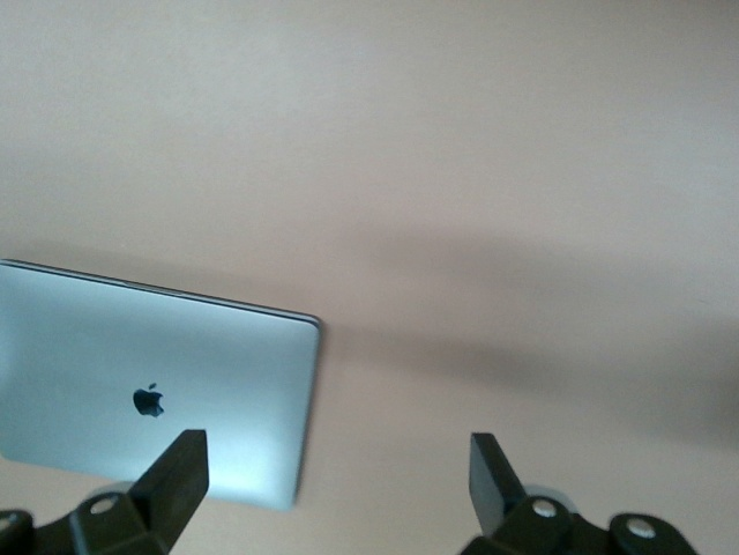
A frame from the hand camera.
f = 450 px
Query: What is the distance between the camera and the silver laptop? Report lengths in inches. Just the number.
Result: 16.6
